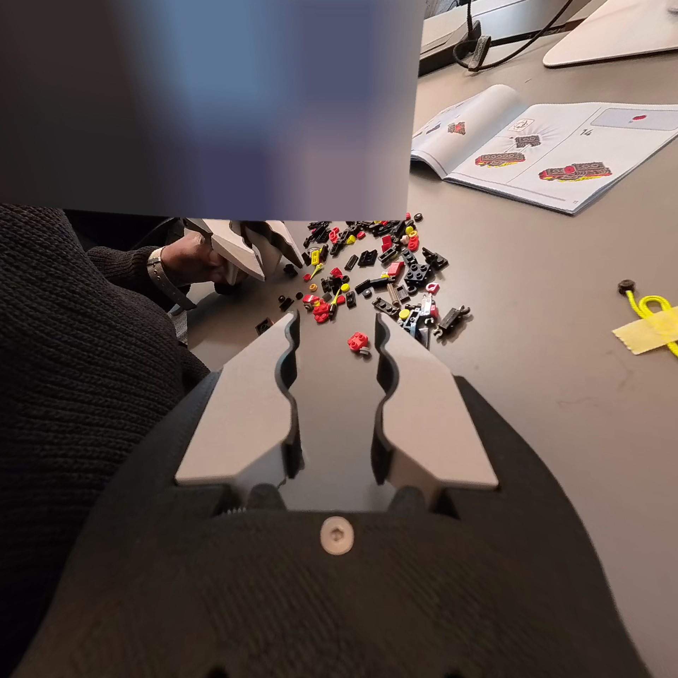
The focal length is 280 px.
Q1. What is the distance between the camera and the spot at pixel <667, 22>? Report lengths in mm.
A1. around 241 mm

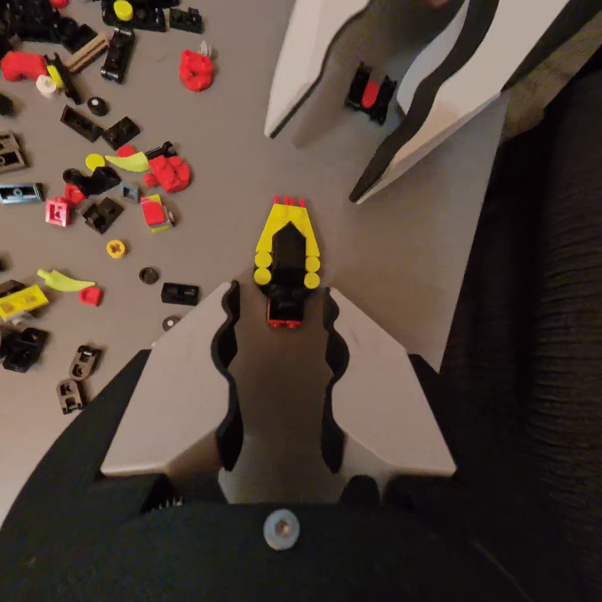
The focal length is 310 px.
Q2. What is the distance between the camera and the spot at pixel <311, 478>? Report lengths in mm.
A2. around 147 mm

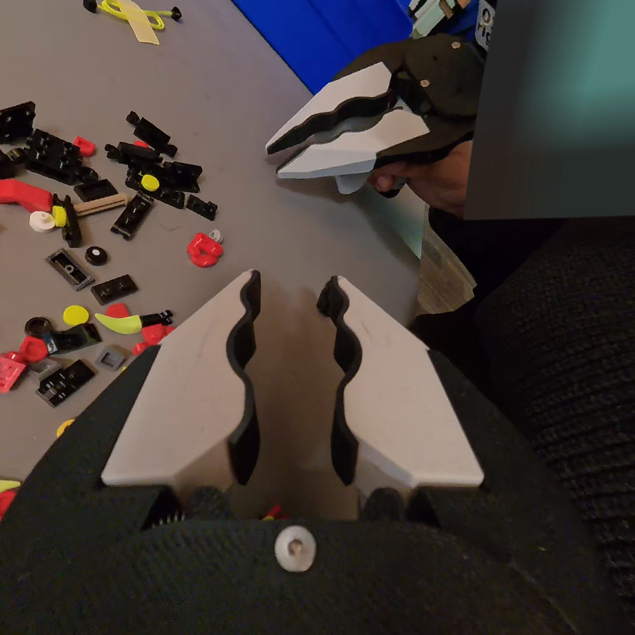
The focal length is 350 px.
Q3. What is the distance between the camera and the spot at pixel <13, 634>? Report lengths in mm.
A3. around 42 mm

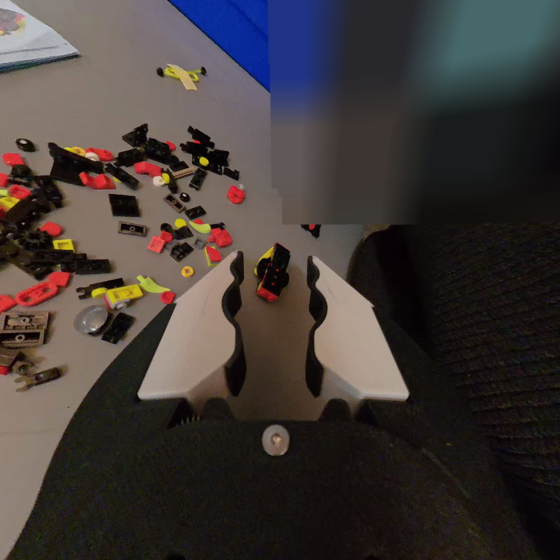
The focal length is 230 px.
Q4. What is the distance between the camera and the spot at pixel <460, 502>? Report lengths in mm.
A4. around 42 mm

